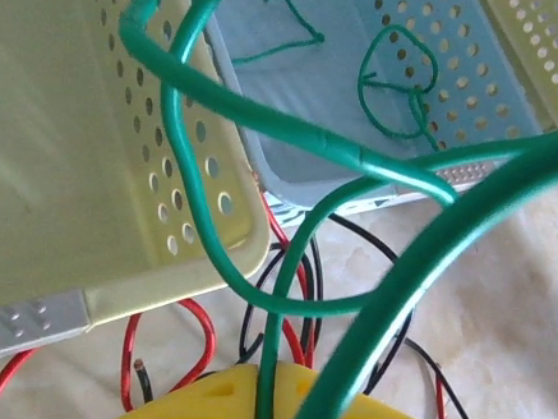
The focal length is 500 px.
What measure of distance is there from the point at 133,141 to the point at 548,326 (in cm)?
32.9

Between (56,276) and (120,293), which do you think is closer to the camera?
(120,293)

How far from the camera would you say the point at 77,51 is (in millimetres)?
248

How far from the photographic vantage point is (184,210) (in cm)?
20.1

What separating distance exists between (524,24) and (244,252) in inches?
18.77

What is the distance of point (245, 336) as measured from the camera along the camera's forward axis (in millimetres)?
242

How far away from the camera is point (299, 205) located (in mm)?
181

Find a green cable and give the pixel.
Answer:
(279, 121)

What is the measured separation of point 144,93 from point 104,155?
0.128 ft

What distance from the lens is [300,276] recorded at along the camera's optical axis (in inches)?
10.54

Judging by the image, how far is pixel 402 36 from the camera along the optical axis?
0.365m

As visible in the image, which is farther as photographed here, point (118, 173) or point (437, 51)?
point (437, 51)

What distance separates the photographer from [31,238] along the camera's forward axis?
0.204 meters

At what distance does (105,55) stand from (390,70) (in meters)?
0.214

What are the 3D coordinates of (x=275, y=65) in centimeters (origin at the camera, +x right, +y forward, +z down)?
(-0.3, 32.1, -9.2)

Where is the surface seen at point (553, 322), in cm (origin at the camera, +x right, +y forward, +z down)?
(20.7, 38.5, 8.6)

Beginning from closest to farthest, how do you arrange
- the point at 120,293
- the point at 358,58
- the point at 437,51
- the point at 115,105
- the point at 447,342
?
the point at 120,293
the point at 115,105
the point at 447,342
the point at 437,51
the point at 358,58

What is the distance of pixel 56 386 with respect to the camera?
193 millimetres
